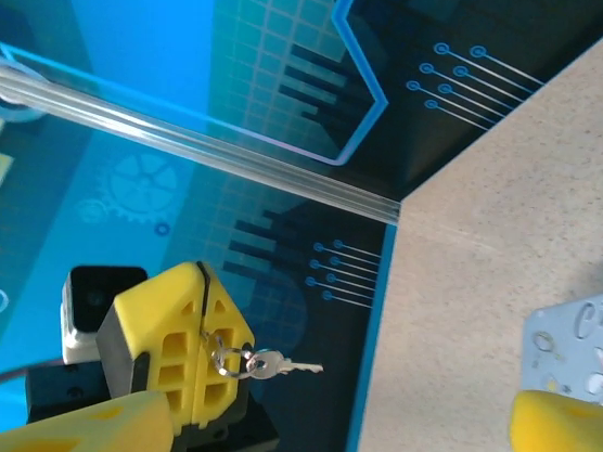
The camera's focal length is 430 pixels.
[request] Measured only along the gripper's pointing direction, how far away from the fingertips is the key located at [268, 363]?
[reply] about 0.074 metres
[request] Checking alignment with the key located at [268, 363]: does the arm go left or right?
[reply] left
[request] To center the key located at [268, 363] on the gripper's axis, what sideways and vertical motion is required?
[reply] 0.030 metres to the left, 0.050 metres down
